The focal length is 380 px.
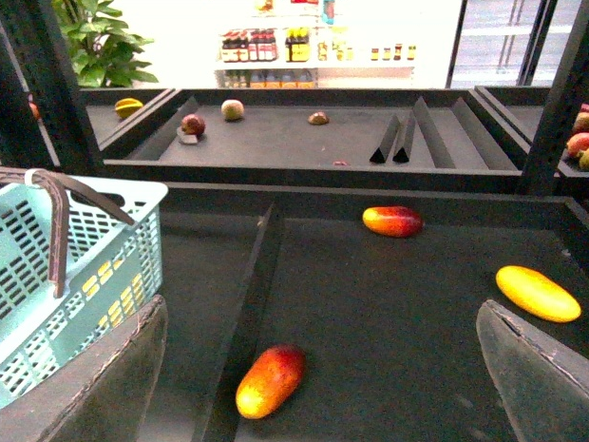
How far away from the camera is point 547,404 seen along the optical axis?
0.08 meters

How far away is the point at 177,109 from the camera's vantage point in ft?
5.25

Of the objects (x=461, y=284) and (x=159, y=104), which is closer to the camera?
(x=461, y=284)

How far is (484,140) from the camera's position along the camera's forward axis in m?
1.17

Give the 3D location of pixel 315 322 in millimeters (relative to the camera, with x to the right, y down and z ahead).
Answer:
(35, 168, 624)

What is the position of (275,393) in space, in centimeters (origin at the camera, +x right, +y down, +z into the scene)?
(-2.4, 22.3, 48.1)

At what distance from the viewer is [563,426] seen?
7.3 cm

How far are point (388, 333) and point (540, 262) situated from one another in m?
0.37

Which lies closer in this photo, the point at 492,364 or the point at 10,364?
the point at 492,364

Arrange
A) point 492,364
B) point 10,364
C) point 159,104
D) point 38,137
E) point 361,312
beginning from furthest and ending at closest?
point 159,104
point 38,137
point 361,312
point 10,364
point 492,364

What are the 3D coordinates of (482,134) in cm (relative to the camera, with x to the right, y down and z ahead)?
(59.3, -27.3, 119.9)

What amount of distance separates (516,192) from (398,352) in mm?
543

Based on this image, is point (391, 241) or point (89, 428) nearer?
point (89, 428)

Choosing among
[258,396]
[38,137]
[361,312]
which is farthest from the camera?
[38,137]

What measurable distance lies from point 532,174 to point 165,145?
1.08 m

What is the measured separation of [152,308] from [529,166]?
0.93 metres

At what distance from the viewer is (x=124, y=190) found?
2.005ft

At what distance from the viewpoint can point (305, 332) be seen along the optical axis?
0.61m

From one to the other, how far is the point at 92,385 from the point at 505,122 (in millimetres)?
1370

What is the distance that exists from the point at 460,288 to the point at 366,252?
0.19 meters

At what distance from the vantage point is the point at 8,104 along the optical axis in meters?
0.83

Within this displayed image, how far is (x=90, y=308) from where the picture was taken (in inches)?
18.78

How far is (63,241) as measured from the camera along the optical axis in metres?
0.41
